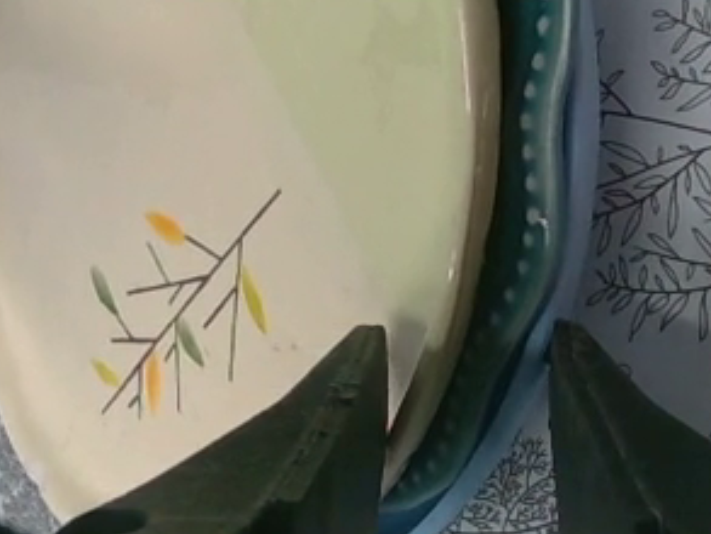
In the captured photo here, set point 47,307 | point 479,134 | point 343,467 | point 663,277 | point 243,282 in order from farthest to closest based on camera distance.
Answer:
point 47,307 → point 243,282 → point 663,277 → point 479,134 → point 343,467

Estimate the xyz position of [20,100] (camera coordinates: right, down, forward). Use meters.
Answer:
(-0.083, -0.042, 0.247)

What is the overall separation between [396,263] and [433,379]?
1.9 centimetres

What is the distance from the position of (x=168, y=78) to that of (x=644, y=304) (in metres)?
0.104

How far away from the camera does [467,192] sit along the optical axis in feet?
0.448

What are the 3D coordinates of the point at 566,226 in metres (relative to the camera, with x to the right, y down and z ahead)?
(0.031, -0.006, 0.137)

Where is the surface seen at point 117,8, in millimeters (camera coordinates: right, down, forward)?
(-50, -55, 208)

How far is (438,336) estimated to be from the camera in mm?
146

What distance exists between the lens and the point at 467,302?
0.475 ft

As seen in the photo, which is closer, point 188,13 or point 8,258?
point 188,13

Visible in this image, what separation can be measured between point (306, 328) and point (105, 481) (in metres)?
0.091

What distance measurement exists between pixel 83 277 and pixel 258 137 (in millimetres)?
79

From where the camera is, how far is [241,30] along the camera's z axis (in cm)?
17.5

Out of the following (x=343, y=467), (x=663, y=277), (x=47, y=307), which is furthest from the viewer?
(x=47, y=307)

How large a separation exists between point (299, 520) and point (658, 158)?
10.8 cm

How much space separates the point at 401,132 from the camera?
0.146 m

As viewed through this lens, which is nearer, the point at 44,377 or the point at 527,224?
the point at 527,224

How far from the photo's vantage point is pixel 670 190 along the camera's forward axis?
159mm

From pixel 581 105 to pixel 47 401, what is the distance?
172 millimetres

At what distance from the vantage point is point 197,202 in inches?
7.63

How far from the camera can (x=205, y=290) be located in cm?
19.5

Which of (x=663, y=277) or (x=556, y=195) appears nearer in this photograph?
(x=556, y=195)

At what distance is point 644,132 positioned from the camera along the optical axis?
0.163 meters
